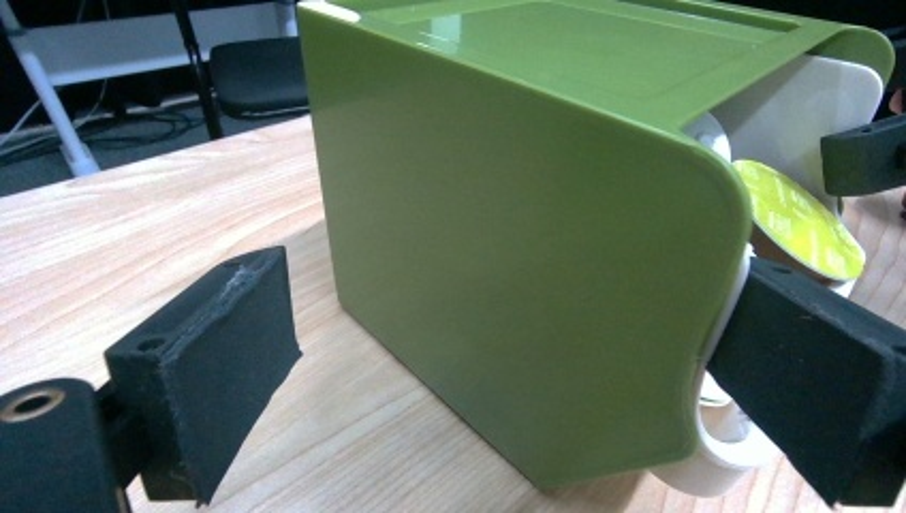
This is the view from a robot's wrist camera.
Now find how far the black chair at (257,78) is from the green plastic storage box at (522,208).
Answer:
~96.6 cm
